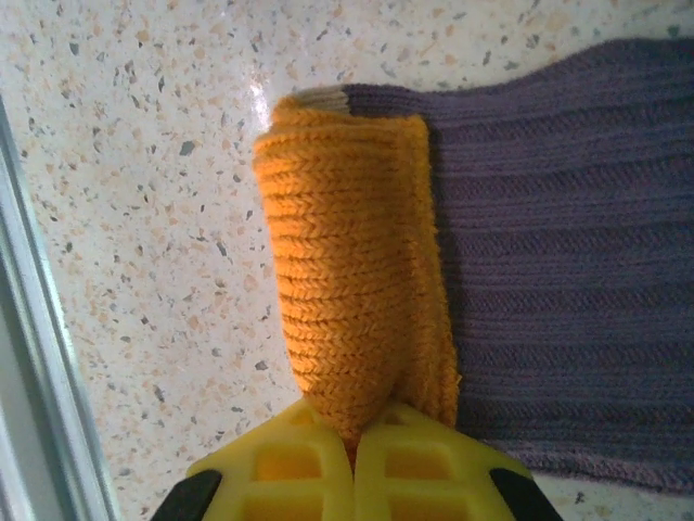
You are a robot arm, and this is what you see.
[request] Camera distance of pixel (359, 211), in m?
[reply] It's roughly 0.073 m from the lens.
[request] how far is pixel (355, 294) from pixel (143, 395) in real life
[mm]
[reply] About 93 mm apart.
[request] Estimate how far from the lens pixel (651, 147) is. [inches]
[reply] 3.0 in, roughly.
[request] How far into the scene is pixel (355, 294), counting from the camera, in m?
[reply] Close to 0.073 m.
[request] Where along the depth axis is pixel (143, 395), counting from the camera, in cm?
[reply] Estimated at 13.0 cm.
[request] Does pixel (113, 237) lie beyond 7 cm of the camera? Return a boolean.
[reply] true
